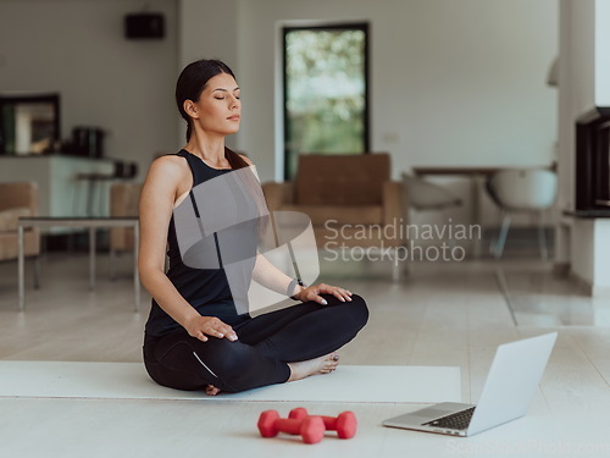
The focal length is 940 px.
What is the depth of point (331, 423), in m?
2.010
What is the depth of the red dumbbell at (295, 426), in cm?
198.7
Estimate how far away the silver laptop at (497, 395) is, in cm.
207.8
